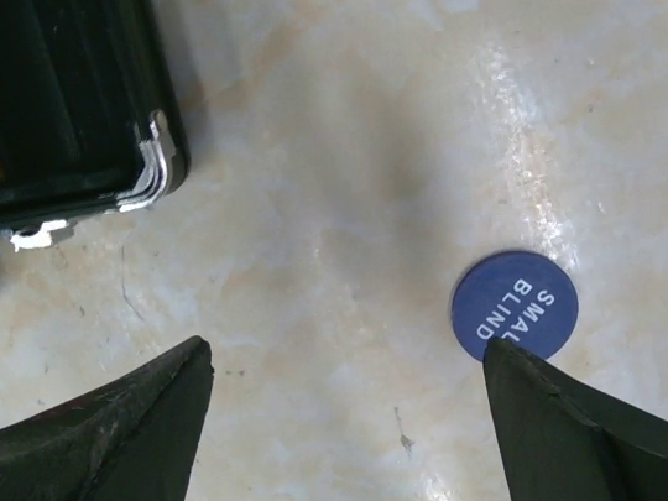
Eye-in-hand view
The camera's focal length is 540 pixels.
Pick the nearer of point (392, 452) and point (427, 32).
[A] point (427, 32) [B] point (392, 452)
A

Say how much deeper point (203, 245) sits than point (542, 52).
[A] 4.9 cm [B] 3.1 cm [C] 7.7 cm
B

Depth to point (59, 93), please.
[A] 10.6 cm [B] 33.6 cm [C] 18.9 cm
C

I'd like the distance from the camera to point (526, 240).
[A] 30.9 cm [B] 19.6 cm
B

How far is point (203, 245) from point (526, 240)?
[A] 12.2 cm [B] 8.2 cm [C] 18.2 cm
A

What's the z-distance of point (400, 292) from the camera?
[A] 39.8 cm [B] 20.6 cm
B

